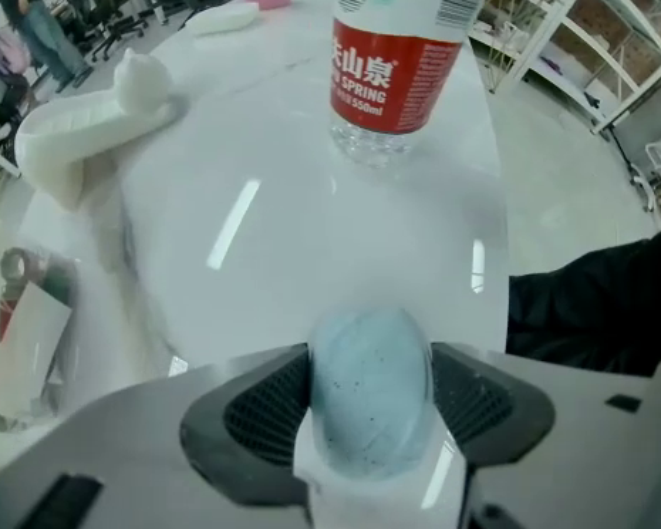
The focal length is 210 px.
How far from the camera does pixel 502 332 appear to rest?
11.2 centimetres

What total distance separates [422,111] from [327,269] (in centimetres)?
10.3

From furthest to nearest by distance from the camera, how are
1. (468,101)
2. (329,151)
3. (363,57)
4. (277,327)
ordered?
(468,101) > (329,151) > (277,327) > (363,57)

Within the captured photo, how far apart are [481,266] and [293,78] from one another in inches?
9.17

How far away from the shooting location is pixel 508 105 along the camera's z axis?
0.793 meters

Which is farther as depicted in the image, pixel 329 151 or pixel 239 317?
pixel 329 151

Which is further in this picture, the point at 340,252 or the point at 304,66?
the point at 304,66

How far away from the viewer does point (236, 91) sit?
160 millimetres

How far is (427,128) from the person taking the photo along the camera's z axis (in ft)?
0.492

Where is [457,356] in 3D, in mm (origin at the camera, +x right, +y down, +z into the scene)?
(46, 36, 70)

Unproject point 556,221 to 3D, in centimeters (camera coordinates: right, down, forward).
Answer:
(103.5, -17.5, 64.9)

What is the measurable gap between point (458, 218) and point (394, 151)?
6.5cm

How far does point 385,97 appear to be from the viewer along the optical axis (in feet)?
0.262

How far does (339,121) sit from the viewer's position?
0.109 m

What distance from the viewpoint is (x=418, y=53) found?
0.056 metres

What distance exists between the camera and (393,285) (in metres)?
0.121

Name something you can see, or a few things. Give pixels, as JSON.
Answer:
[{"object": "soap", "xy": [373, 403]}, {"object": "bottle", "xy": [407, 27]}]

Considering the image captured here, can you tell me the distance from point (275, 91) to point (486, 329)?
255mm
